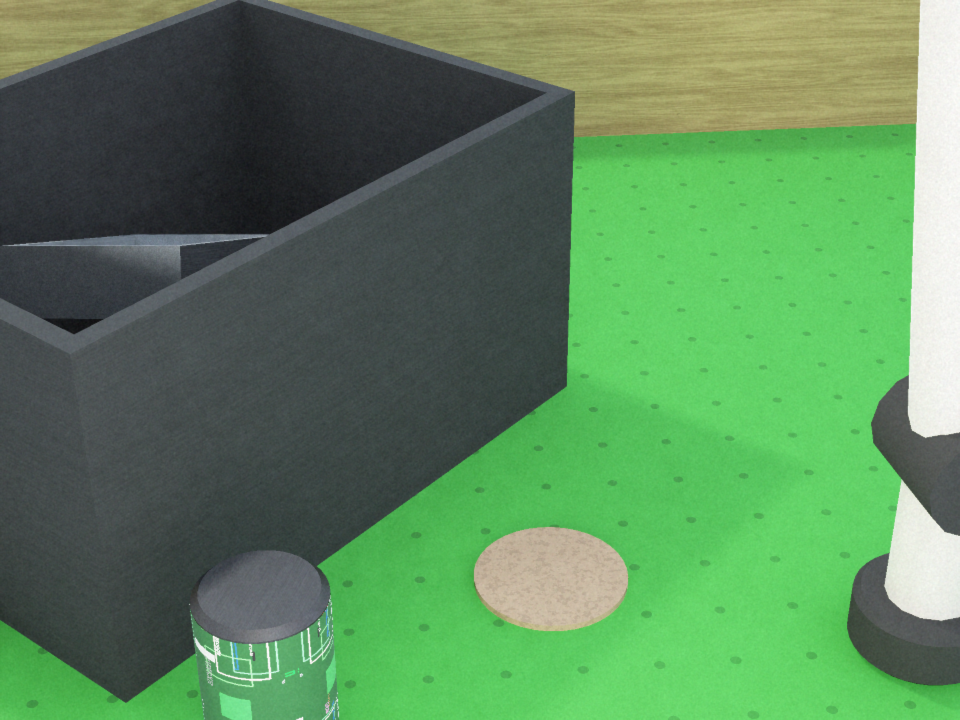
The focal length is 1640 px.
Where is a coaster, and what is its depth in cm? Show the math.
Location: (550, 579)
Opposite edges: (474, 579), (627, 579)
Apparent size = 627 - 474 = 153 px
Actual size ≈ 8.9 cm
Depth = focal length * actual size / apparent size = 1640 * 8.9 / 153 = 95.4 cm
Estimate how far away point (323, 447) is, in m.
0.94
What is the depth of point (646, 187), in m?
1.41
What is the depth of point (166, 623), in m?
0.89
